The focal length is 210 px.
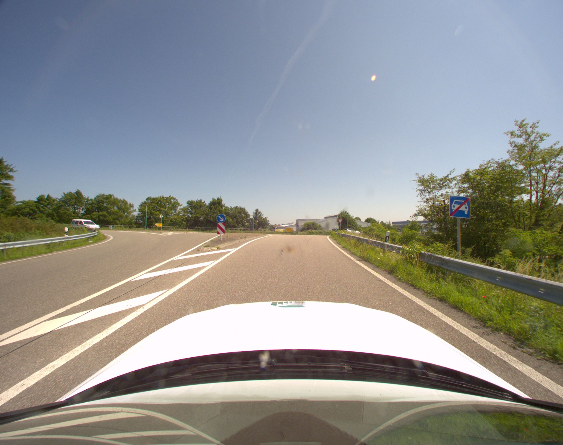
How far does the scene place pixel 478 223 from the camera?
403 inches

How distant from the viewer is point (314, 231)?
2175 inches

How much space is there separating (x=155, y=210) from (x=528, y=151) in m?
60.7

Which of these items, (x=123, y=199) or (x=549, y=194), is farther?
(x=123, y=199)

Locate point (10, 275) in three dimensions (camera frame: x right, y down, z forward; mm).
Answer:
(-8296, 1623, 6354)

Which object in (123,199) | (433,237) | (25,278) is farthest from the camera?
(123,199)

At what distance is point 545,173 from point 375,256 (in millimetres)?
7454

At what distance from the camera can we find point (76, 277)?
19.8 feet

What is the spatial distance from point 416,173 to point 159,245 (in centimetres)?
1752

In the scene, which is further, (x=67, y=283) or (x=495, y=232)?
(x=495, y=232)

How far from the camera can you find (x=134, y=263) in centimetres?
790

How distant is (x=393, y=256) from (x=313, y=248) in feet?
18.6

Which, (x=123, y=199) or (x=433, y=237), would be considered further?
(x=123, y=199)

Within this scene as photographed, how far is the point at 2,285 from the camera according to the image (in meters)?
5.38

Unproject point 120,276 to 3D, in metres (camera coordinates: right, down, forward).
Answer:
(-4.70, 1.56, 6.00)

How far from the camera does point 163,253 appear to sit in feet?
34.0

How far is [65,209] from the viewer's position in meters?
48.6

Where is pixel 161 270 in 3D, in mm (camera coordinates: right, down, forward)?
(-3990, 1549, 6772)

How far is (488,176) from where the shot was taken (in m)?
9.67

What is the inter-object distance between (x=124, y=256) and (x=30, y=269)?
2790 mm

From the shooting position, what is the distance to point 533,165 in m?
8.31

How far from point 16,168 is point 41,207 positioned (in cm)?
2988

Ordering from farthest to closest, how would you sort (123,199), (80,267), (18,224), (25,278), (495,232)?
(123,199) > (18,224) > (495,232) > (80,267) > (25,278)
